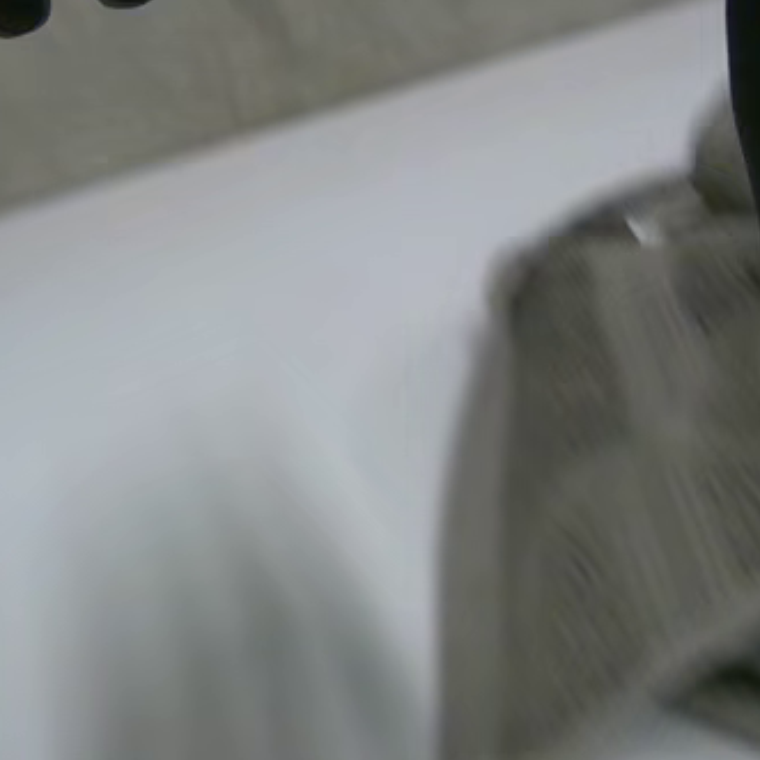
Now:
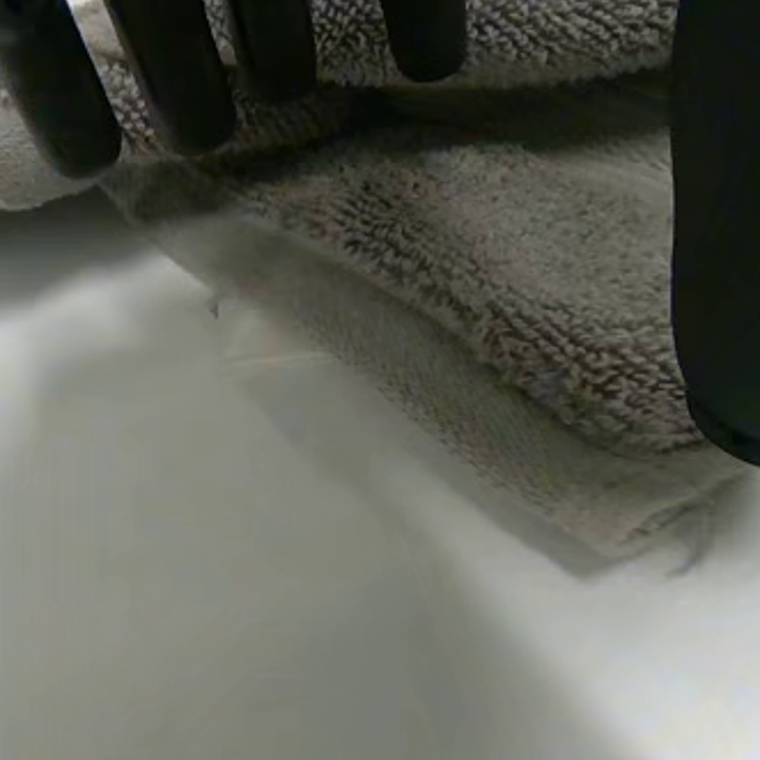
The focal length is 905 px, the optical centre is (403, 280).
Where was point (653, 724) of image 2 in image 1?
out of view
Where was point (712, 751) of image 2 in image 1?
out of view
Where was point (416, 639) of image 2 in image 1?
out of view
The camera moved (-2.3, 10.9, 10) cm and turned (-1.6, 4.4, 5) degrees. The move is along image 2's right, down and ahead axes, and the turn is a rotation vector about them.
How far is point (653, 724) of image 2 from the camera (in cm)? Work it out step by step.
In image 1: out of view, so can't triangulate
Estimated depth ≈ 18.6 cm
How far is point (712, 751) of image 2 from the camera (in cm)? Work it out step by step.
In image 1: out of view, so can't triangulate
Estimated depth ≈ 18.1 cm
